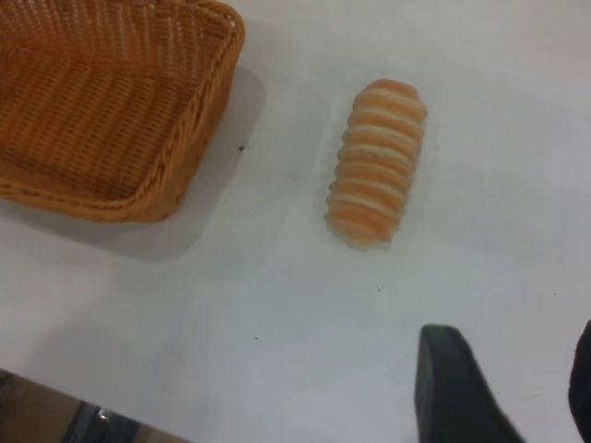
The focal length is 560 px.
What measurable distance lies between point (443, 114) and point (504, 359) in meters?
0.214

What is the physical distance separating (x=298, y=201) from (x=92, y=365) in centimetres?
21.3

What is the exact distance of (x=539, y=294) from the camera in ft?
1.406

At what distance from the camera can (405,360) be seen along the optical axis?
1.385ft

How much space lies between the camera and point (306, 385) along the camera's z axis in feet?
1.393

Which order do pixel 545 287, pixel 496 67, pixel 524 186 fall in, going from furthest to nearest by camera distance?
pixel 496 67 > pixel 524 186 > pixel 545 287

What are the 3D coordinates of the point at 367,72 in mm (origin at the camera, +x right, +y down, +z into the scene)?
(72, -143, 525)

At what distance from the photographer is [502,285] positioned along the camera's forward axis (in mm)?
435

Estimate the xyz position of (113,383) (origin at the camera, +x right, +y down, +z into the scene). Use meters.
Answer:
(-0.139, 0.123, 0.443)

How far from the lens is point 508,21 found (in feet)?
1.727

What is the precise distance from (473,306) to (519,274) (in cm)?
4.4

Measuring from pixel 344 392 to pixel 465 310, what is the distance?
11.1 cm

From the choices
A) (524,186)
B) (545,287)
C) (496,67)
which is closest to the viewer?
(545,287)

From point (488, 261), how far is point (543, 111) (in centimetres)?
14.8

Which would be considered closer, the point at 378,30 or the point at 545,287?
the point at 545,287

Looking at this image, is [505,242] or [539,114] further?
[539,114]

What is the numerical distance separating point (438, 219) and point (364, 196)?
7.2 cm

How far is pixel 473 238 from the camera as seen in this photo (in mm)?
452

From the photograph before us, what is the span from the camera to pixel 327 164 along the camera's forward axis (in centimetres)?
49.4

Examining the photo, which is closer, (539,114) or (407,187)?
(407,187)

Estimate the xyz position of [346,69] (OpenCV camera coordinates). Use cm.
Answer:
(5.3, -14.7, 52.9)

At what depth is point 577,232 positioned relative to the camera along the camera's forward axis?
44.3 cm

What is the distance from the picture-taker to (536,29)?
0.519 m
